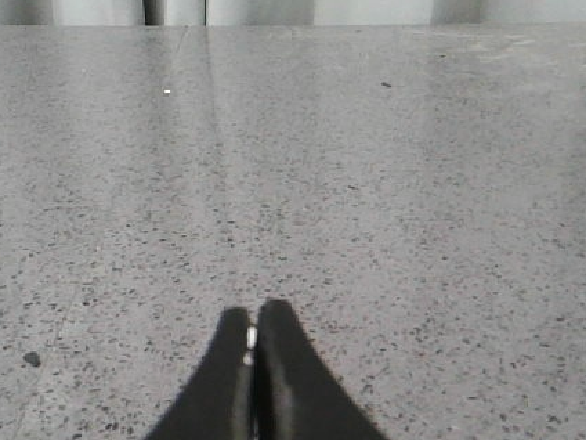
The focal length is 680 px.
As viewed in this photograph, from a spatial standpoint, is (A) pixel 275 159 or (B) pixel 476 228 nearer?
(B) pixel 476 228

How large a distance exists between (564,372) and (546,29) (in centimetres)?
49.0

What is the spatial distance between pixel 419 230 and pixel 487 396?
0.342ft

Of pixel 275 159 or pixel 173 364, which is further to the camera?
pixel 275 159

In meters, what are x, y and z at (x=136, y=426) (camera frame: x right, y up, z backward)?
(-0.048, -0.063, -0.214)

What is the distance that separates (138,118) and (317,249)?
0.634 feet

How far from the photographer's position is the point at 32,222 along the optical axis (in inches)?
12.55

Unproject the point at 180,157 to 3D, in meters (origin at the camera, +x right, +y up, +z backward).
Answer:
(-0.065, 0.036, -0.386)

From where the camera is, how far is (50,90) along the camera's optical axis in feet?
1.59

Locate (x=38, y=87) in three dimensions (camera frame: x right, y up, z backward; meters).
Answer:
(-0.188, 0.097, -0.489)

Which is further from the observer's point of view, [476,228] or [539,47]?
[539,47]

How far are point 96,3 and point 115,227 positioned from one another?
41.2 centimetres

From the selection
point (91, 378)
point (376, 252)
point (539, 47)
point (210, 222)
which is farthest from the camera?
point (539, 47)

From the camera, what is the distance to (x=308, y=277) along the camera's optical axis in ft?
0.93

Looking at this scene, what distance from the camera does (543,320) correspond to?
0.867ft

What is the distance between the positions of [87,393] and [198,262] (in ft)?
0.27

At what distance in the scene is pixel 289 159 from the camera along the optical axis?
38.6 centimetres

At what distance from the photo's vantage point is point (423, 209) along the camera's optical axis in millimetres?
337

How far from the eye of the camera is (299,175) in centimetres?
36.9

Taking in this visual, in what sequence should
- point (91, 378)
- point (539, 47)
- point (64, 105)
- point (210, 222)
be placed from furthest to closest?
point (539, 47)
point (64, 105)
point (210, 222)
point (91, 378)

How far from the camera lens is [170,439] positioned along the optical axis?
0.08m

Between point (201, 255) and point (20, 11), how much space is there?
0.50m

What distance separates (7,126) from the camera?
422 mm
